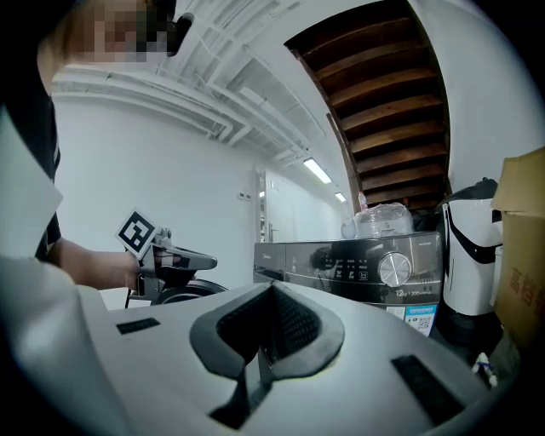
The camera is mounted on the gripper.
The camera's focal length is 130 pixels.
the spot at [344, 161] depth estimate (m): 1.82
farther from camera (the spot at [181, 195] vs the spot at [245, 130]): spot at [245, 130]
camera-to-spot at [322, 203] distance (m): 3.73
closer to viewer the spot at [161, 205] vs the spot at [289, 123]: spot at [161, 205]
the spot at [204, 220] depth value (m): 1.34
